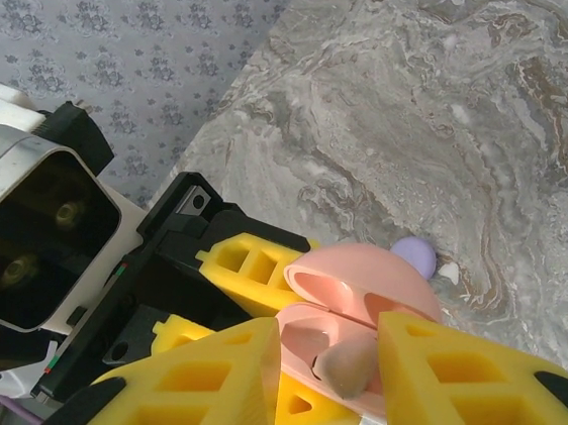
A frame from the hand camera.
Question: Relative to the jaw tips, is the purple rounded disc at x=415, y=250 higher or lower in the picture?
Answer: higher

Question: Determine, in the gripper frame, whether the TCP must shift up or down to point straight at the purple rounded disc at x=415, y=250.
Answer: down

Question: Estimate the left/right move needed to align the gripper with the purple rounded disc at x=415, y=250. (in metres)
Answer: right 0.088 meters

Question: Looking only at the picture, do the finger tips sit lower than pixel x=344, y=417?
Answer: no

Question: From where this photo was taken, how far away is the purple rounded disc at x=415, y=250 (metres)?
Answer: 0.386 meters

